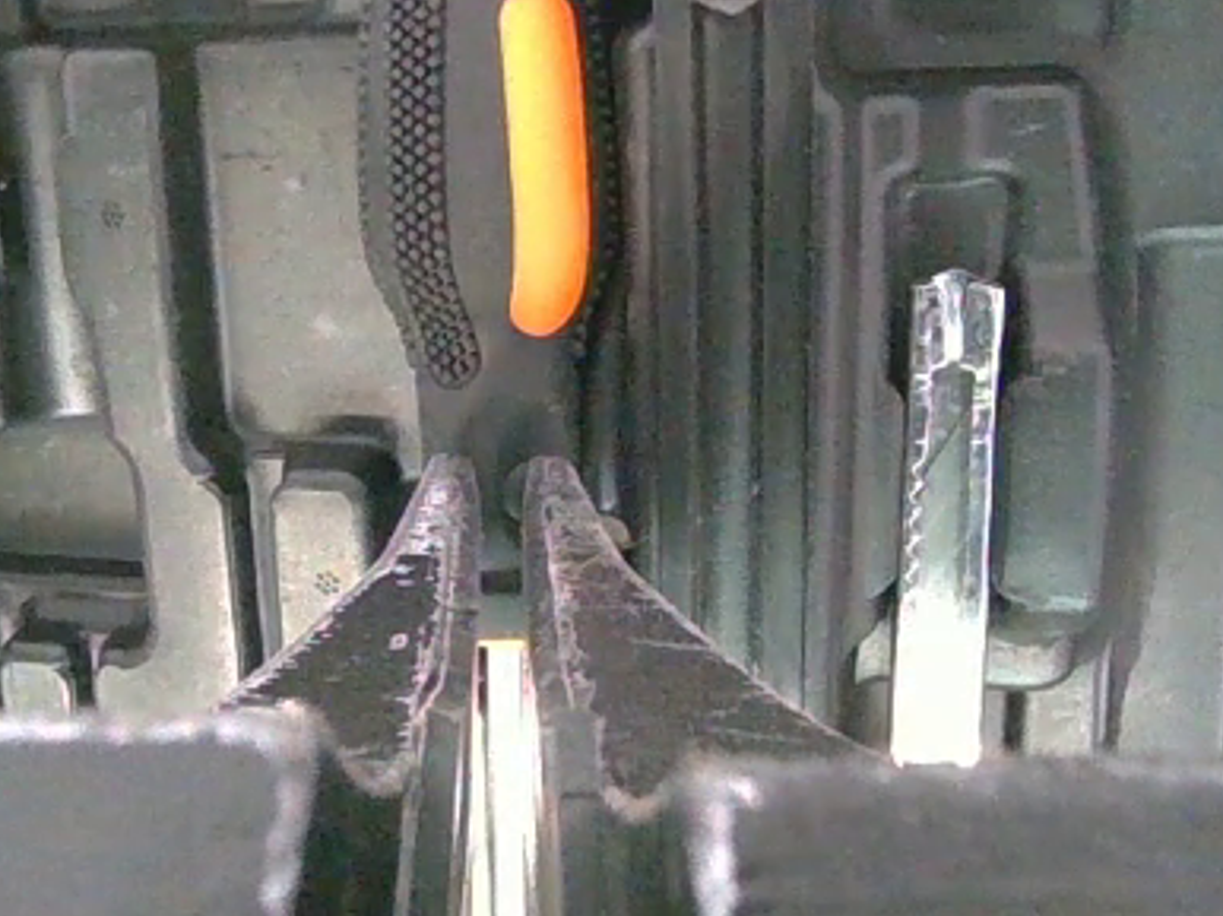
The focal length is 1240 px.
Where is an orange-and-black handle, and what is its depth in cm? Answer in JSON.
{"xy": [480, 36], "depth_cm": 13.0}
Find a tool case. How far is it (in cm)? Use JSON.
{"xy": [1132, 23], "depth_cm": 13.1}
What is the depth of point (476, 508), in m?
0.140
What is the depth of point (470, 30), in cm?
13.0
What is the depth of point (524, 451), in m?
0.138
